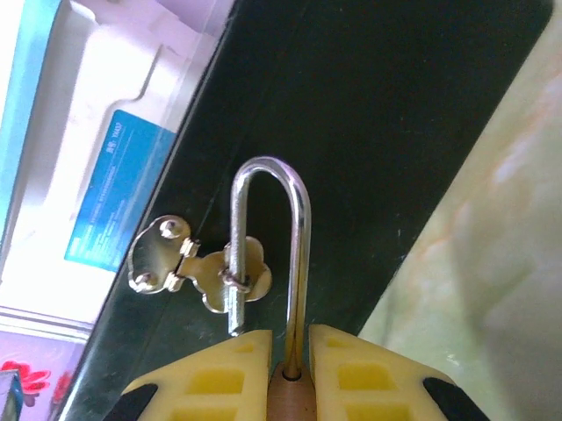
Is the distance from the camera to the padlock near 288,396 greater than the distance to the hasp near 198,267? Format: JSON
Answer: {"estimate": false}
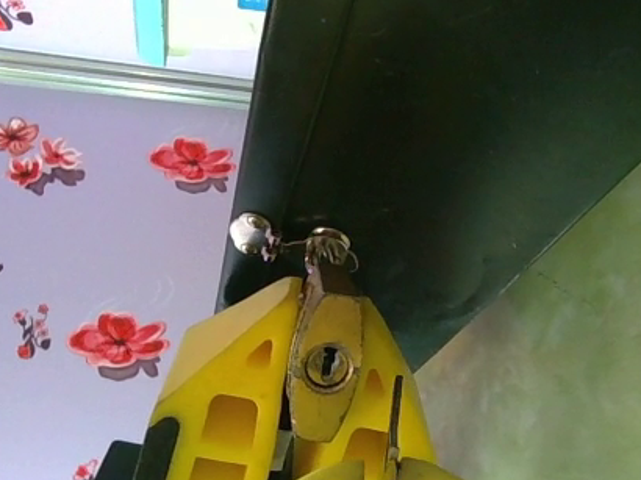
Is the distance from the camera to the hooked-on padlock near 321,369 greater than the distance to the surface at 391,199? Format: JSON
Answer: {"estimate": false}
